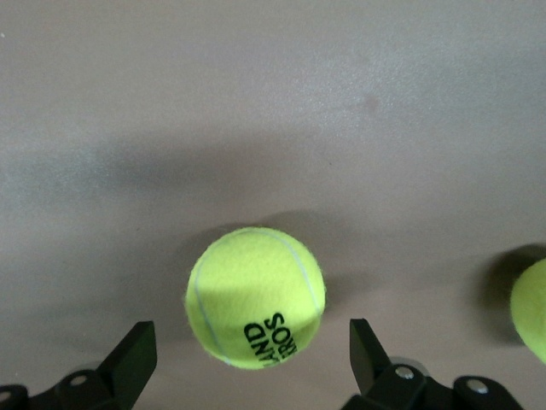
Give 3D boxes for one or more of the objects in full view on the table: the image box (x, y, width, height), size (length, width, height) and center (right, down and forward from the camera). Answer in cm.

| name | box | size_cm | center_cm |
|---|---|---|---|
| yellow tennis ball | [185, 227, 140, 142] | [5.8, 5.5, 6.2] | [-0.8, 3.8, 16.2] |

